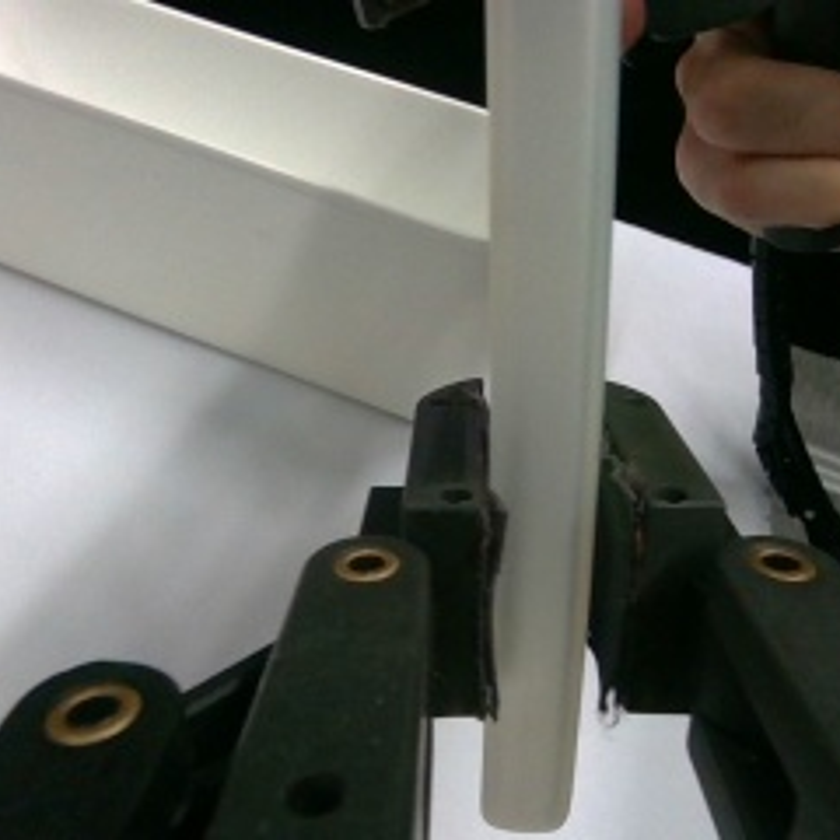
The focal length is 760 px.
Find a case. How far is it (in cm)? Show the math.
Position in the image: (551, 404)
Edges: (493, 416), (601, 416)
Apparent size = 601 - 493 = 108 px
Real size ~ 1.1 cm
Depth = focal length * real size / apparent size = 760 * 1.1 / 108 = 7.7 cm
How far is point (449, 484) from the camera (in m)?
0.084
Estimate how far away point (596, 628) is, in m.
0.089
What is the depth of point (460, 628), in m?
0.081
